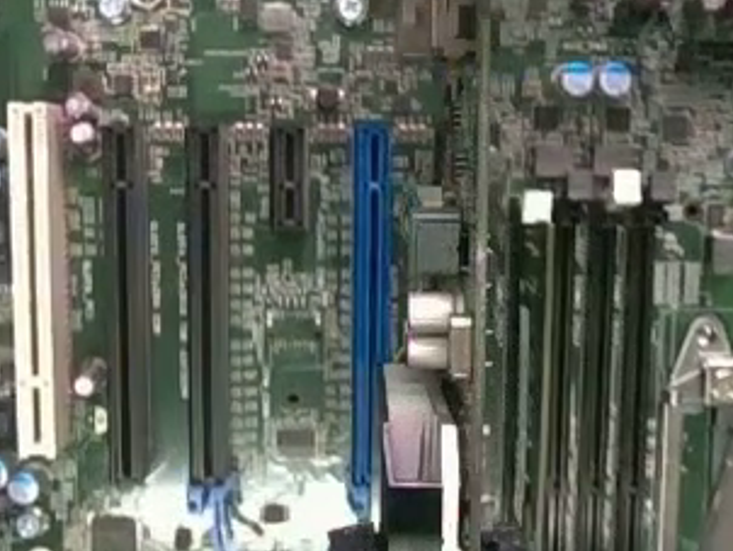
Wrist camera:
[INFO] measured depth of pixel (290,144) (centimetres): 23.3
[INFO] estimated depth of pixel (603,413) (centimetres): 24.8
[INFO] viewer distance to pixel (722,110) (centimetres): 24.1
[INFO] true distance pixel (722,110) to pixel (290,144) (centimetres): 11.0
[INFO] distance between pixel (290,100) and pixel (603,413) (centimetres): 11.4
[INFO] dist pixel (100,547) to pixel (438,88) (centimetres): 14.7
[INFO] pixel (438,88) depth value (centimetres): 23.9
